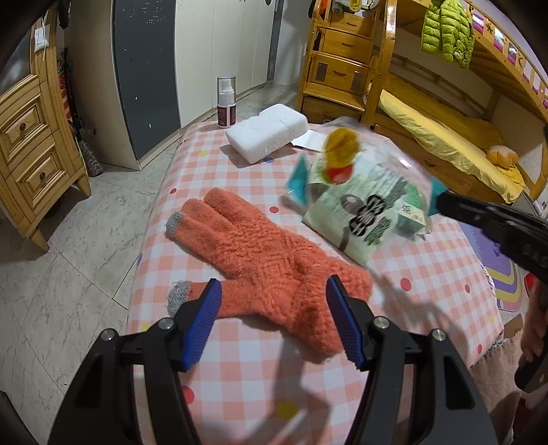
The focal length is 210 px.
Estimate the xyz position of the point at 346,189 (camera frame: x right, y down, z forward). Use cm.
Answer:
(7.6, -4.4, 20.7)

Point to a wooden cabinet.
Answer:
(31, 144)

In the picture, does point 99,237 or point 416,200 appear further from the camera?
point 99,237

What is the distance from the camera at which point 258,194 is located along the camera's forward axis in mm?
233

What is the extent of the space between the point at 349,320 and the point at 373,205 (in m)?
0.131

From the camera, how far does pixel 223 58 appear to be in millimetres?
1106

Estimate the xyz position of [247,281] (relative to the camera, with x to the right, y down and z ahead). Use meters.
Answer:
(-0.020, 0.039, 0.157)

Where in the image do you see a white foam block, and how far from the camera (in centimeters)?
(267, 132), 25.6 centimeters

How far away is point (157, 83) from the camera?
721 millimetres

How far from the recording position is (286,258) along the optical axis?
6.66 inches

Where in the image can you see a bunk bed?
(445,137)

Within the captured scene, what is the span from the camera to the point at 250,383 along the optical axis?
0.117 m

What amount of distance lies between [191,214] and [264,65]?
2.364 m

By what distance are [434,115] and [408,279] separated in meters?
2.313

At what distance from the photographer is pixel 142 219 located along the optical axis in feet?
2.367

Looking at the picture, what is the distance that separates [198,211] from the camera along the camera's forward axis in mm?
194

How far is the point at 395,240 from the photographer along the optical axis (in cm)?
21.1

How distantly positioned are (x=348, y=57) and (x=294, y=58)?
97.6cm

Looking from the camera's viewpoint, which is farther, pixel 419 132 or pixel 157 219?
pixel 419 132

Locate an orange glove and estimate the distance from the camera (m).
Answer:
[260, 260], 0.169 m

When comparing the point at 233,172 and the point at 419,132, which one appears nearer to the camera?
the point at 233,172

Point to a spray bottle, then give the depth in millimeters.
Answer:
(226,103), 306 millimeters
